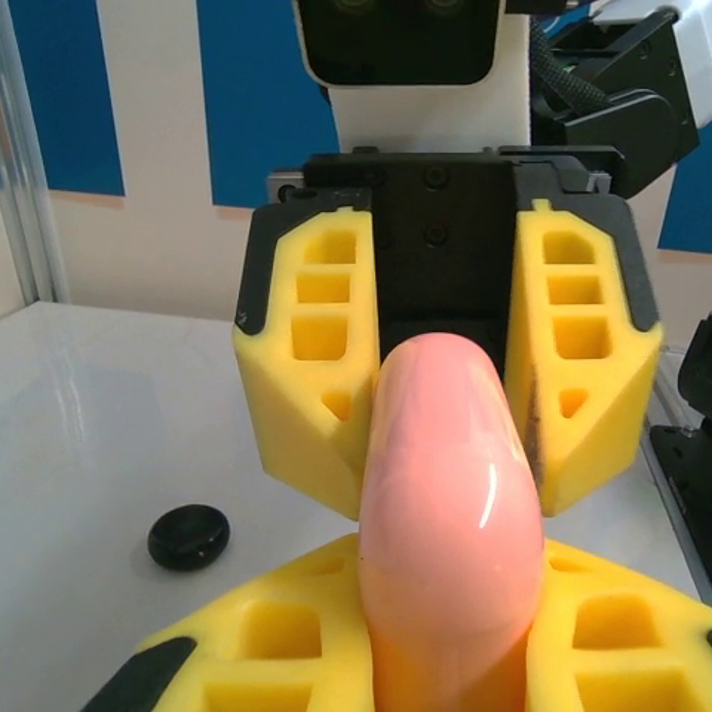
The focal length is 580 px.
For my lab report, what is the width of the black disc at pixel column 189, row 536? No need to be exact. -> 5 cm.
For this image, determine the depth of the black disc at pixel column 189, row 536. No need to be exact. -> 37 cm.
